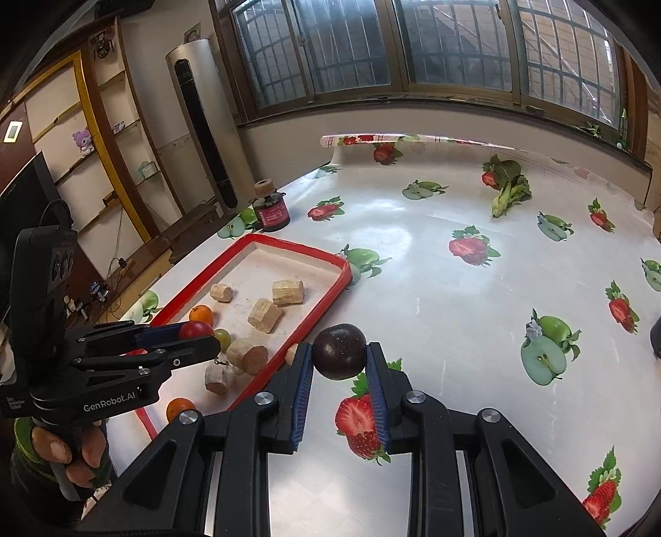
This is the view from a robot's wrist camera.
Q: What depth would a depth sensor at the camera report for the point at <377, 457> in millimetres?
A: 169
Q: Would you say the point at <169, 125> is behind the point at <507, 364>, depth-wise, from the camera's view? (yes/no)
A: yes
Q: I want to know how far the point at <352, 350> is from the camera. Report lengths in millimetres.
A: 115
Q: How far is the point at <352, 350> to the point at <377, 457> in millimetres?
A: 124
